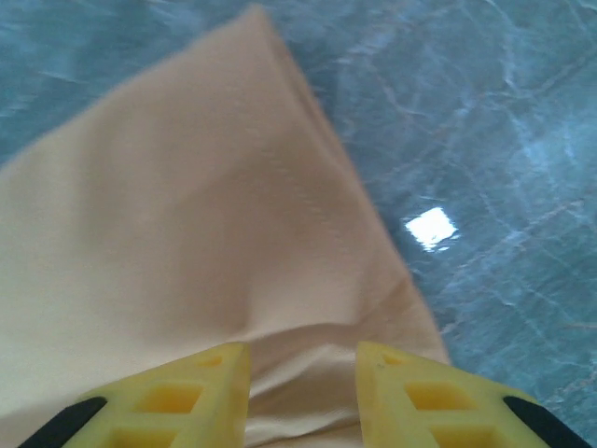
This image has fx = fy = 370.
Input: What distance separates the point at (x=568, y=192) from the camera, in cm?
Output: About 10.1 centimetres
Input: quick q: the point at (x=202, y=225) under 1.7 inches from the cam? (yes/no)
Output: No
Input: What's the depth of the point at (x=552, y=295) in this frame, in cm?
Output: About 11.2 centimetres
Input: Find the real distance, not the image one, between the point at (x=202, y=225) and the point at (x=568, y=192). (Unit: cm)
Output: About 10.1 centimetres
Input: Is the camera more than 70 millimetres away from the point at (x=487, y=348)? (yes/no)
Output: Yes
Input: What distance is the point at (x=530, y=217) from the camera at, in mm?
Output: About 103 millimetres
